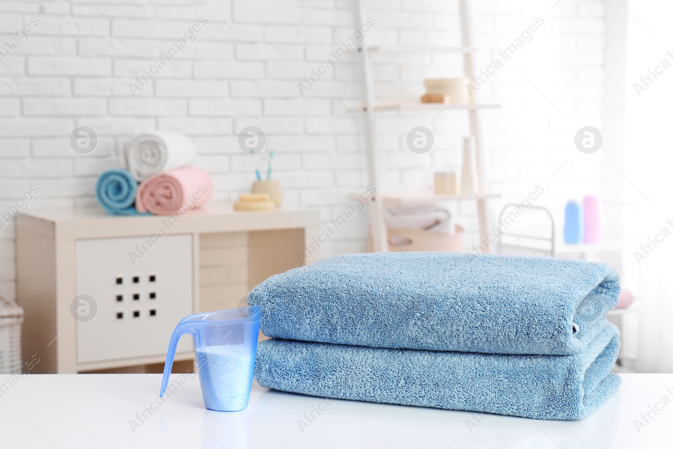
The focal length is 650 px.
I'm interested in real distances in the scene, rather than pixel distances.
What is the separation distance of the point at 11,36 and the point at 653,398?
6.52ft

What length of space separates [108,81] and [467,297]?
179 centimetres

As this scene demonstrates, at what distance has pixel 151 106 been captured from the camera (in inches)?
83.8

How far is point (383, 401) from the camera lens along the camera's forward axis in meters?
0.62

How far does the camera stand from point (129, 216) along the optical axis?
1.81 m

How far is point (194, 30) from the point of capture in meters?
2.17

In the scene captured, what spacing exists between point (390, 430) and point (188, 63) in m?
1.84

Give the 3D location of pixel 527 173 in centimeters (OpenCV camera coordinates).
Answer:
(77, -21, 262)

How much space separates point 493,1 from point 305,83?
2.73 ft

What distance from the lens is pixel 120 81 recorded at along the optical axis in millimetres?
2084

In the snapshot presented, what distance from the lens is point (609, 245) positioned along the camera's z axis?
2256 mm

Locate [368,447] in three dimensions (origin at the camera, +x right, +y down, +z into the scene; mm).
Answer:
(27, 184, 537)

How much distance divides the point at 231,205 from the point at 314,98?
0.49 m

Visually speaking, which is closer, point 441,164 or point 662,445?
point 662,445

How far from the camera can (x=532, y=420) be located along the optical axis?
58 centimetres

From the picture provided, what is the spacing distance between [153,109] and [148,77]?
103 millimetres

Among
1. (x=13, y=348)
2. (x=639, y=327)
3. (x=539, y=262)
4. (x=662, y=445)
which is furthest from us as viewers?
(x=639, y=327)

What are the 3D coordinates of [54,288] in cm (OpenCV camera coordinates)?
(-74, 17, 171)

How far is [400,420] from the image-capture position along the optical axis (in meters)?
0.59

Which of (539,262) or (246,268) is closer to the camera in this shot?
(539,262)

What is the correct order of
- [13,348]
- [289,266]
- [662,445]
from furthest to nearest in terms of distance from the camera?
[289,266] > [13,348] > [662,445]

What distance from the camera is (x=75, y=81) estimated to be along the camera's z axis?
204 centimetres

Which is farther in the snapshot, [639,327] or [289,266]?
[639,327]
